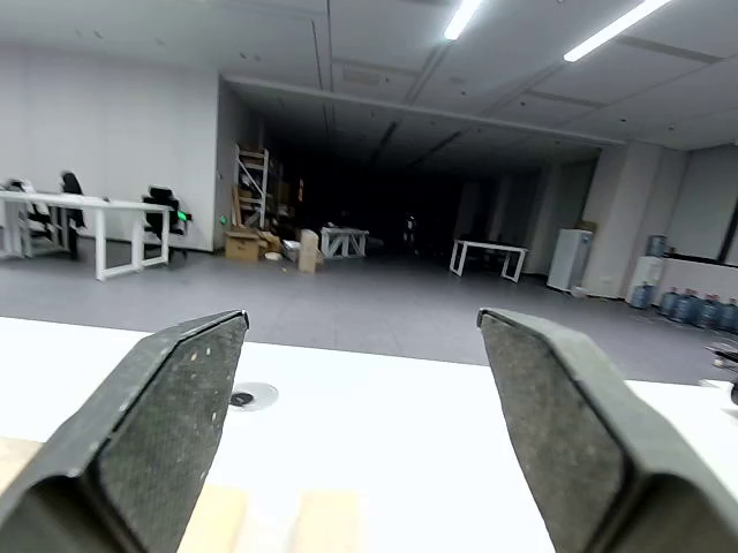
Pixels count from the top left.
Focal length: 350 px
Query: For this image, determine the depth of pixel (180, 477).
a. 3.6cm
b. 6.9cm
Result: b. 6.9cm
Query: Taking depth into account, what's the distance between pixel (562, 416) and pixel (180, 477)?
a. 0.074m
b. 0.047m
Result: a. 0.074m
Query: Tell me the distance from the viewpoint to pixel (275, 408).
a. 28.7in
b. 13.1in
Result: b. 13.1in
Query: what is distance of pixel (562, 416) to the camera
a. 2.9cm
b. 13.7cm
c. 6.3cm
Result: c. 6.3cm
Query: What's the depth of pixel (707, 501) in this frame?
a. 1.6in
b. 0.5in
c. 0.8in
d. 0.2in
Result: a. 1.6in
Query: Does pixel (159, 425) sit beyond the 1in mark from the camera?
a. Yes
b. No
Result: a. Yes
